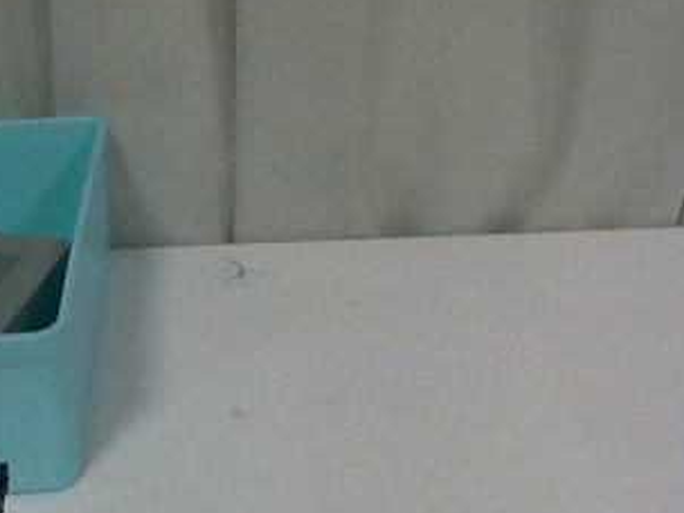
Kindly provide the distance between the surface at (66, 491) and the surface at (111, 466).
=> 3 cm
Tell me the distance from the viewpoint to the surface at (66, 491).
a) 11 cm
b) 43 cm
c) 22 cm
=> b
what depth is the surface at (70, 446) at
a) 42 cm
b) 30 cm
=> a
